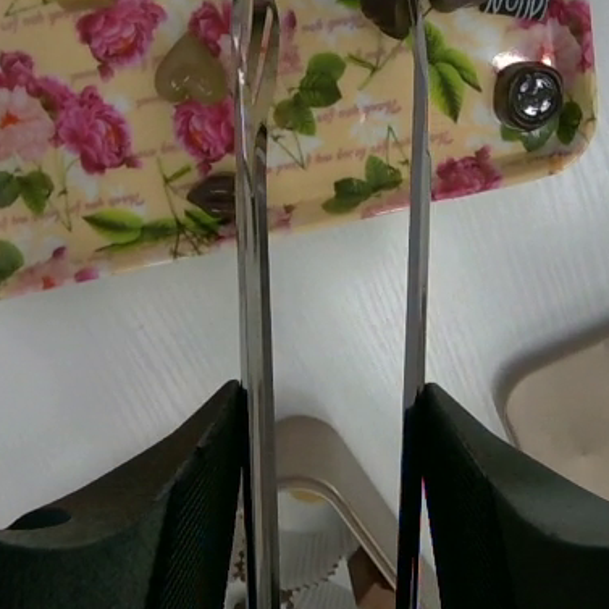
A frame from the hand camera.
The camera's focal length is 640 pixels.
Q1. With sorted(objs, key=lambda o: -o.x), would the floral tray seen at column 26, row 157 appear before or after a detection at the image's centre column?
A1. After

Q2. If this photo were printed as a transparency, would the floral tray seen at column 26, row 157 appear on the right or left when viewed face-down?
A2. Right

